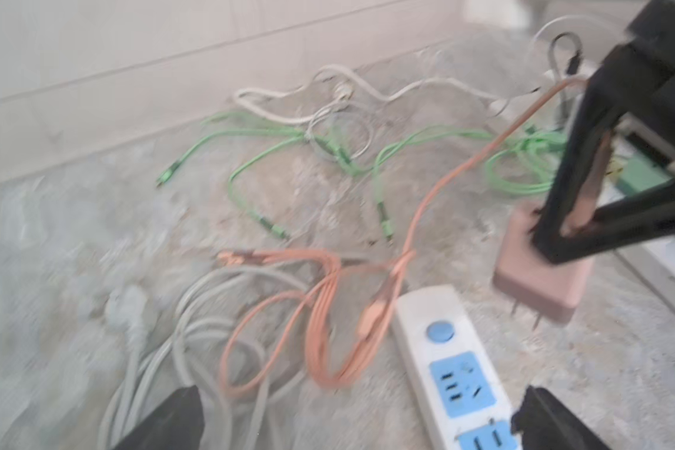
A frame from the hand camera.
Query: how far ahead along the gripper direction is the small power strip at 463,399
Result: Still 10.3 cm.
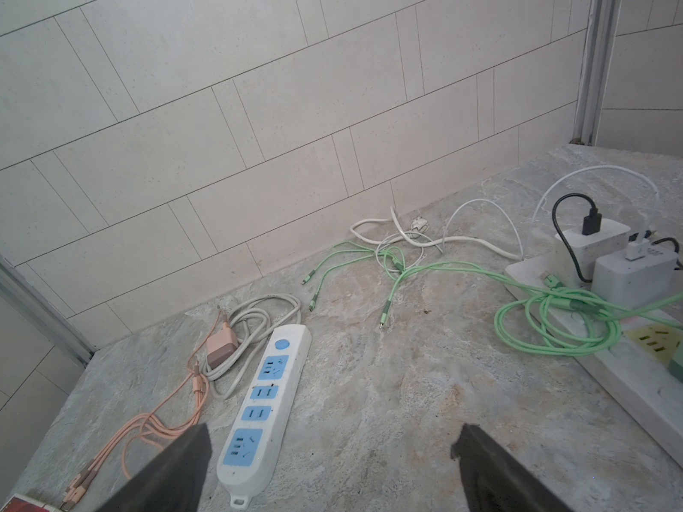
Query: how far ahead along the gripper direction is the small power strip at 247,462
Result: Still 10.3 cm.
